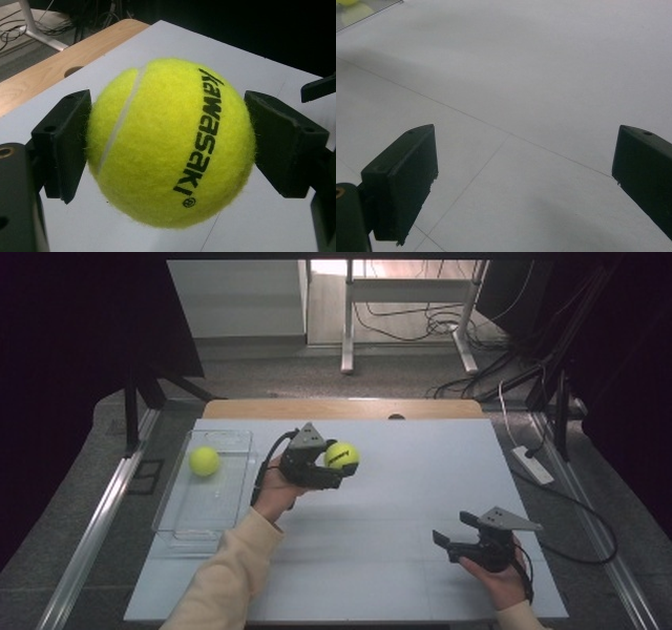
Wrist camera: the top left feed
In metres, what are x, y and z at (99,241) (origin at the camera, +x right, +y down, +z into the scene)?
(-0.064, 0.107, 0.208)

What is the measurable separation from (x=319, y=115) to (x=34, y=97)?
434mm

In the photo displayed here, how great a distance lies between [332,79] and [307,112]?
8.2 cm

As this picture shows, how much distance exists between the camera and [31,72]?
1.301 feet

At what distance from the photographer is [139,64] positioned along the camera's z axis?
410 millimetres

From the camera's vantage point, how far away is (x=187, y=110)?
7.7 cm

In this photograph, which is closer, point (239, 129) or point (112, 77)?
point (239, 129)

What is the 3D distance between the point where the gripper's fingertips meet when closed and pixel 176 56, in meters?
0.358

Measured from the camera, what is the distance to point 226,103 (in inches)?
3.35

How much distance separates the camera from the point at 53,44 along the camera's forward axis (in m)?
1.601

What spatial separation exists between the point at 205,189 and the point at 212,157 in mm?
12

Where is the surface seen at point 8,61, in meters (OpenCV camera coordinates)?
(-1.073, -0.437, 1.455)

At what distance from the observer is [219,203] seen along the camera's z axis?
0.085 metres

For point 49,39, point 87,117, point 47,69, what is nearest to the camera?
point 87,117

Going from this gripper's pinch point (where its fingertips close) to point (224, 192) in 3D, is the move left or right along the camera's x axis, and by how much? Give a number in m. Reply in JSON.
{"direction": "right", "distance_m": 0.023}

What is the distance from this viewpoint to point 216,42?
0.491 meters

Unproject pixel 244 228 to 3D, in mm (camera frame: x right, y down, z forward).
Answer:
(76, 103, 234)

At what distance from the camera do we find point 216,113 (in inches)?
3.18

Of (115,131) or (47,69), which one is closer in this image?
(115,131)

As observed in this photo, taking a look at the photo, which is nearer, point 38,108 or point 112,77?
point 38,108

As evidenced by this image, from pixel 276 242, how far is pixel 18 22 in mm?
2297

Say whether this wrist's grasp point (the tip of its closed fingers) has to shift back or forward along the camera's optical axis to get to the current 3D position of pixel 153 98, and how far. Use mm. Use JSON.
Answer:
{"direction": "back", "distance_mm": 30}

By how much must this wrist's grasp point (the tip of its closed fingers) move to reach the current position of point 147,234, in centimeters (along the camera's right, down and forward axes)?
(-1.7, 10.9, 11.0)

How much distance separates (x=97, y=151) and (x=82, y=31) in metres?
1.956

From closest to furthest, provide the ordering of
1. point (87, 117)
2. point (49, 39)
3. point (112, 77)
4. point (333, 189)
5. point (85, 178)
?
point (333, 189)
point (87, 117)
point (85, 178)
point (112, 77)
point (49, 39)

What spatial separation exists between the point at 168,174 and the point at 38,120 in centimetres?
28.1

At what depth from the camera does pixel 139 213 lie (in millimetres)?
85
